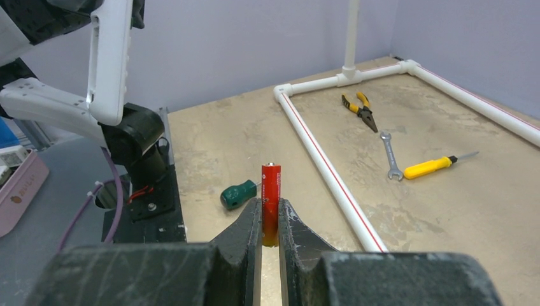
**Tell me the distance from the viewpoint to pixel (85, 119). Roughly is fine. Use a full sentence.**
Measured from the camera, pixel (85, 119) is 43 cm away.

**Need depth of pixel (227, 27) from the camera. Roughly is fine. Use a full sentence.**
Looking through the camera, pixel (227, 27) is about 69 cm away.

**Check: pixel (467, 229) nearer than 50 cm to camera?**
Yep

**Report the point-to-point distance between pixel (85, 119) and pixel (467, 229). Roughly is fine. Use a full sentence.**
The real-world distance between pixel (85, 119) and pixel (467, 229) is approximately 58 cm.

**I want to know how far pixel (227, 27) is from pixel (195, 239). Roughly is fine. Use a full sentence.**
Measured point to point, pixel (227, 27) and pixel (195, 239) are 53 cm apart.

